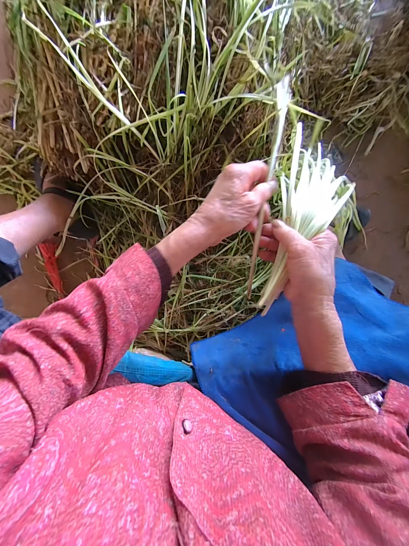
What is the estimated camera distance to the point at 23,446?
0.145 metres

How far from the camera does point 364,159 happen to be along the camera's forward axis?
614mm

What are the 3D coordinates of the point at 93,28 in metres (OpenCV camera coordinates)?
(-0.187, -0.411, 0.382)

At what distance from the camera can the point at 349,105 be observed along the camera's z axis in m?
0.574

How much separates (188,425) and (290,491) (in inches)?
3.92

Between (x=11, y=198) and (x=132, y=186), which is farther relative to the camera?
(x=11, y=198)

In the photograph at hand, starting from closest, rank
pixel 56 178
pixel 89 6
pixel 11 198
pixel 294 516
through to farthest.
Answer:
pixel 294 516 → pixel 89 6 → pixel 56 178 → pixel 11 198

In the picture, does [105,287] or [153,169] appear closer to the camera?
[105,287]

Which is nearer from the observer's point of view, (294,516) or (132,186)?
(294,516)

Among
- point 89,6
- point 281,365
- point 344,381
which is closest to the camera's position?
point 344,381

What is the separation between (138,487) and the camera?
15.3cm

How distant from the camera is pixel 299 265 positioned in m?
0.237

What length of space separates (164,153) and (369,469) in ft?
1.685

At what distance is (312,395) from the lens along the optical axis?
9.34 inches

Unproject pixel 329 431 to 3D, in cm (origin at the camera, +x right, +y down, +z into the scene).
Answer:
(12.1, 15.2, 21.9)

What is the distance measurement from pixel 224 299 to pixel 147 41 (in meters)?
0.508

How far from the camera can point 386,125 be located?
1.977 feet

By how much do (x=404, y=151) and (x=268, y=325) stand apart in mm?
631

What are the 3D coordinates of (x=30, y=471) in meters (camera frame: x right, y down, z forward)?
(-0.094, 0.106, 0.122)

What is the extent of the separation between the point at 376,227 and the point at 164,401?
2.189 ft

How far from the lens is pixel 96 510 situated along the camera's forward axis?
128 millimetres

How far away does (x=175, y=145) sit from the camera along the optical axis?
0.433 metres

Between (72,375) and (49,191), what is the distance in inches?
17.64
